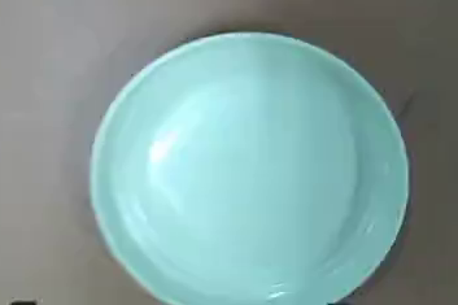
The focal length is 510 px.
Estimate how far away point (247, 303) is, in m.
0.347
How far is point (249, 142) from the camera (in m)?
0.324
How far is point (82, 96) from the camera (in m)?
0.329
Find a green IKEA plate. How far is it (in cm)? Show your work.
Pixel: (251, 160)
Endpoints: (91, 178), (408, 178)
Apparent span = 408 - 91 = 317 px
Actual span ~ 19.7 cm
Distance from the camera = focal length * actual span / apparent span = 510 * 19.7 / 317 = 31.7 cm
